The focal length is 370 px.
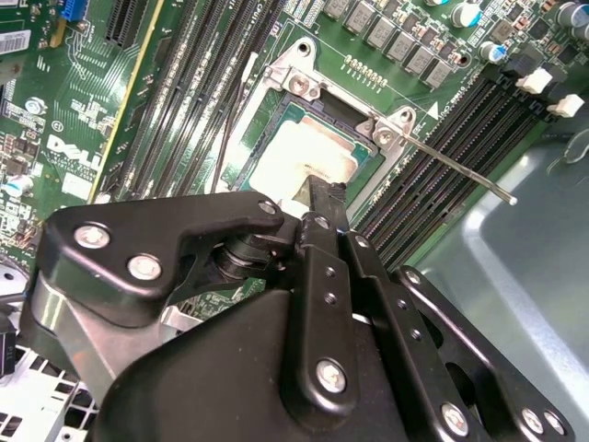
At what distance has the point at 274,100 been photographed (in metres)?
0.164

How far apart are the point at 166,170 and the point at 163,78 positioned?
0.146ft

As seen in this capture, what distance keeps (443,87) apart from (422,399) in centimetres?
13.9

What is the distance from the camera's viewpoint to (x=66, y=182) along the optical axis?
0.185m

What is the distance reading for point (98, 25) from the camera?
5.84 inches

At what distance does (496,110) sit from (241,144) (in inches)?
4.67

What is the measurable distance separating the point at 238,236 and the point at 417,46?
110mm

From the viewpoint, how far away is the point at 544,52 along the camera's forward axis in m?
0.155

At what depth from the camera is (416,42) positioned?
0.491ft

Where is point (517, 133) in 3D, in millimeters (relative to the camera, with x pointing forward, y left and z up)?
(170, -106, 41)

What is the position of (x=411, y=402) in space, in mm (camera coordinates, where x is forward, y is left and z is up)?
(70, -23, -35)

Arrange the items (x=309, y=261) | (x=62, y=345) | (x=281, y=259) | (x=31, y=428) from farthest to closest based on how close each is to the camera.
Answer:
(x=31, y=428), (x=281, y=259), (x=309, y=261), (x=62, y=345)

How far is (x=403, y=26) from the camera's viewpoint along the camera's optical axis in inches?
5.84

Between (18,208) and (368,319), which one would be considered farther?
(18,208)

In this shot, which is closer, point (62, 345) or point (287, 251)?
point (62, 345)

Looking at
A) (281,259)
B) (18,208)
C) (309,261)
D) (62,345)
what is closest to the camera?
(62,345)

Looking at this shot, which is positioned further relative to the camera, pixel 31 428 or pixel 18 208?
pixel 31 428

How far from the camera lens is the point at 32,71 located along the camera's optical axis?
0.514 ft

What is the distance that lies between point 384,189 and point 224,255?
0.351 ft

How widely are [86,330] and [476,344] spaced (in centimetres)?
9.6

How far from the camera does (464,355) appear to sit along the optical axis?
0.326 feet

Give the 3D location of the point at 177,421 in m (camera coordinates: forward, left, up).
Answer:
(0.051, 0.017, -0.029)

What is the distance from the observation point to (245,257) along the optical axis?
11.1 centimetres
